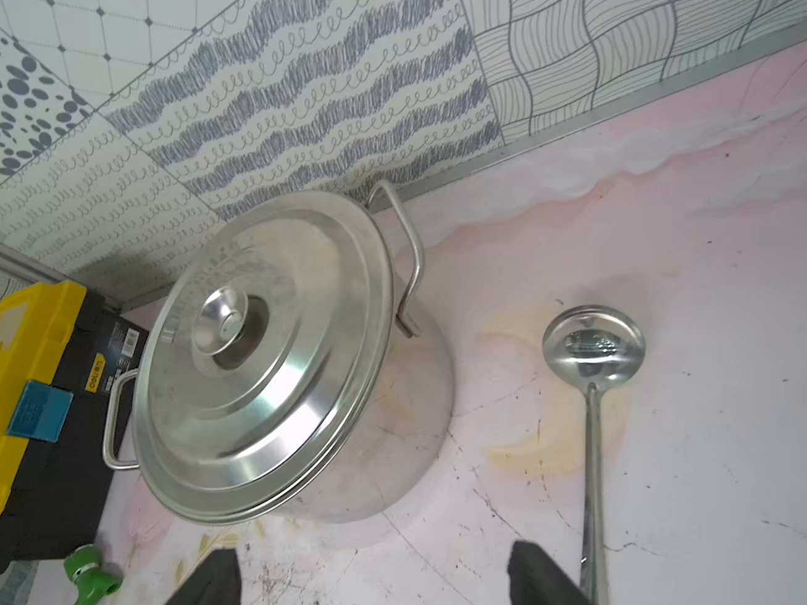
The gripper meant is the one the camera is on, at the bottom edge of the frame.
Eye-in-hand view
1. Can you tell me the distance from the gripper's fingers to the ladle located at 592,449, in centimetres? Digits only.
30.2
